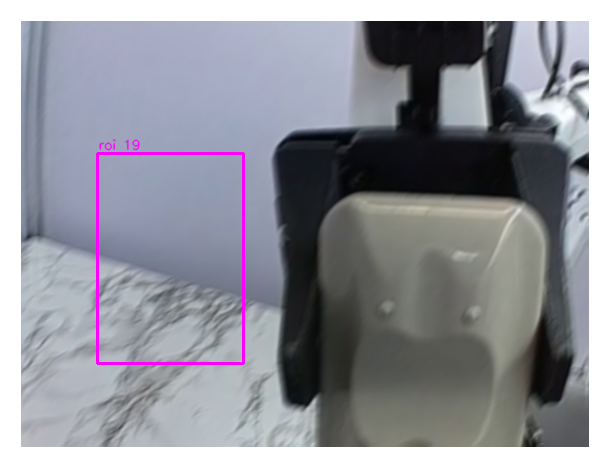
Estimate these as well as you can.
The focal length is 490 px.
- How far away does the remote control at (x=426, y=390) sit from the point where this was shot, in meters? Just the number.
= 0.100
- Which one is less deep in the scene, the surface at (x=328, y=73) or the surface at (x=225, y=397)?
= surface at (x=225, y=397)
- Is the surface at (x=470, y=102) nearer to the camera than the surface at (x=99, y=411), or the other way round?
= surface at (x=470, y=102)
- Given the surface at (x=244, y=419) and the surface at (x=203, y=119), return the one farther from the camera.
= surface at (x=203, y=119)
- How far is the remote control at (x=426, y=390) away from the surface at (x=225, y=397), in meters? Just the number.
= 0.468
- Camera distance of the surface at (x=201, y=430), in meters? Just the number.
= 0.472
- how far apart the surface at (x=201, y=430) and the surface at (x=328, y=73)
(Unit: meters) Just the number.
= 0.480
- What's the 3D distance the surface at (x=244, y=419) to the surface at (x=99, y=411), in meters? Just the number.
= 0.160
